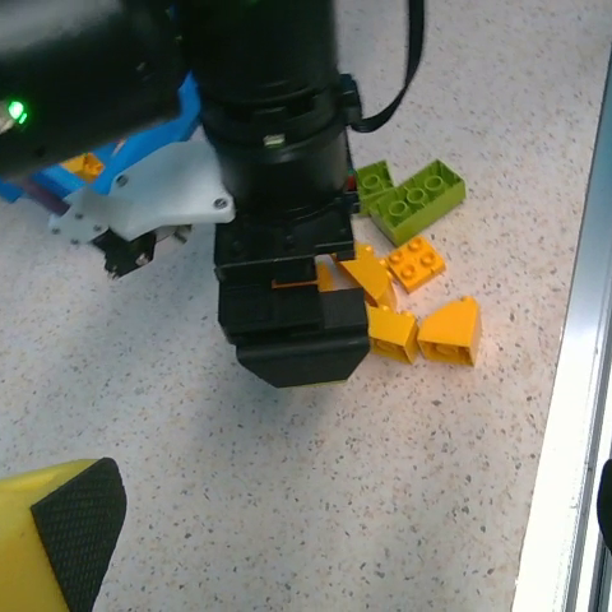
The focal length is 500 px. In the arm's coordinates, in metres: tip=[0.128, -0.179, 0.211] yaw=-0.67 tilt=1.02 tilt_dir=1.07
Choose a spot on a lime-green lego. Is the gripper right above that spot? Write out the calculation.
Lime-green lego: at (411, 207)
Spot straight below the gripper: (462, 556)
Error right in the image ≈ -0.014 m
Error up in the image ≈ 0.225 m
Image right, in the arm's axes = (cos(yaw), sin(yaw)) = (cos(-0.67), sin(-0.67)) = (0.784, -0.621)
Image up, in the arm's axes = (-sin(yaw), cos(yaw)) = (0.621, 0.784)
Move = error right × image right + error up × image up = -0.014 × (0.784, -0.621) + 0.225 × (0.621, 0.784) = (0.129, 0.185) m
New position = tip + move = (0.128, -0.179) + (0.129, 0.185) = (0.257, 0.006) m
Length of the move = √(0.129² + 0.185²) = 0.226 m
Lined up (within 0.02 m)? 0.226 ≥ 0.02, so no
